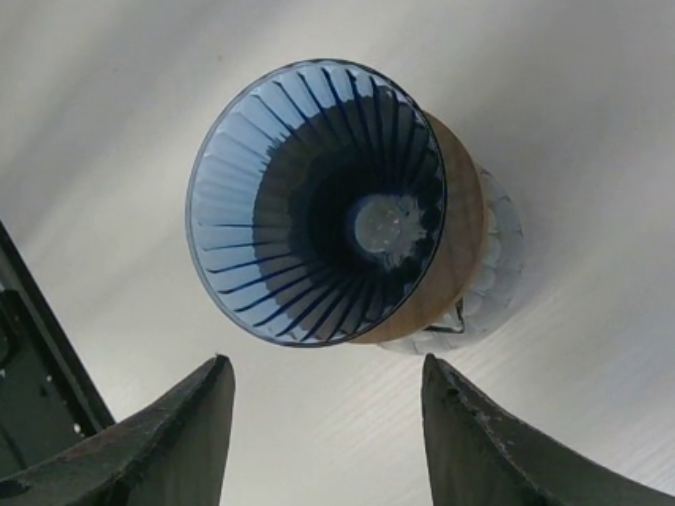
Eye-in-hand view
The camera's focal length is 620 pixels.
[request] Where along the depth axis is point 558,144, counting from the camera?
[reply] 0.327 m.
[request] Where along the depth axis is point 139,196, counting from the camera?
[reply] 0.437 m.
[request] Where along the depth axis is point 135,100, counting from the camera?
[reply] 0.445 m.
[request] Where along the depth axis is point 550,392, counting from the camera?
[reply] 0.318 m.
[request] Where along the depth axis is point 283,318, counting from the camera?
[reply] 0.224 m.
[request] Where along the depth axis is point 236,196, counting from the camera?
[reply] 0.234 m.
